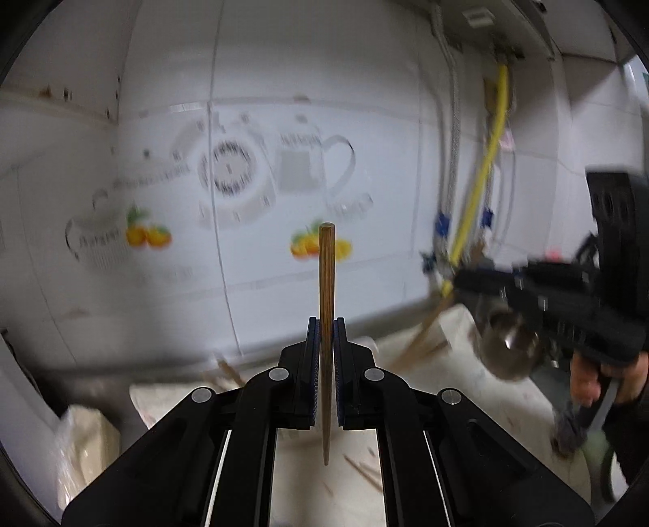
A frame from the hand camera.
**Question:** As seen in the photo, which lies farther from the camera: the surface at (193, 375) or the surface at (409, 230)?
**Answer:** The surface at (409, 230)

**Question:** I wonder if the surface at (248, 401) is further away from the camera than the surface at (437, 242). True or false?
**Answer:** False

**Question:** Guess how far the surface at (205, 112) is from the lens. In cm, please.
**Answer:** 23.1 cm

**Question:** How far off is the surface at (183, 358) from whoever took this picture (cm)?
**Answer:** 33.2 cm

**Question:** Length of the straight line joining the surface at (193, 375) and the surface at (248, 401) (cm)?
**Answer:** 33.5 cm

**Question:** distance camera the surface at (285, 469)
In cm, please.
**Answer:** 27.1 cm

**Question:** Estimate, in the real 3D scene, the distance from the surface at (409, 230) to the surface at (285, 469). In cm, please.
**Answer:** 44.7 cm

